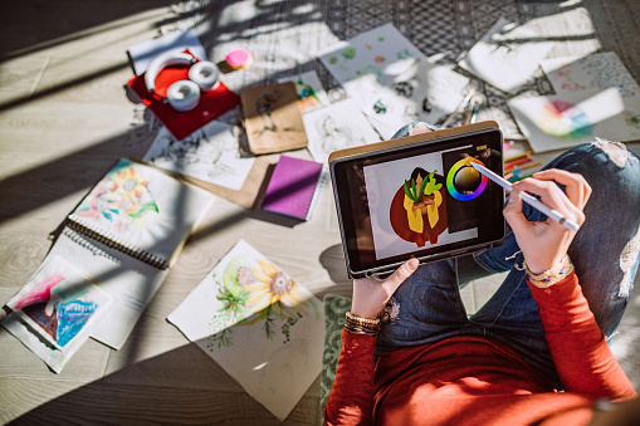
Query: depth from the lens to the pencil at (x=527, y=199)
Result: 68.5 centimetres
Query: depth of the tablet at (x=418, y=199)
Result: 77.3 centimetres
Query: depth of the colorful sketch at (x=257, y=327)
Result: 100.8 centimetres
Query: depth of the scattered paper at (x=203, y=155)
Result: 116.1 centimetres
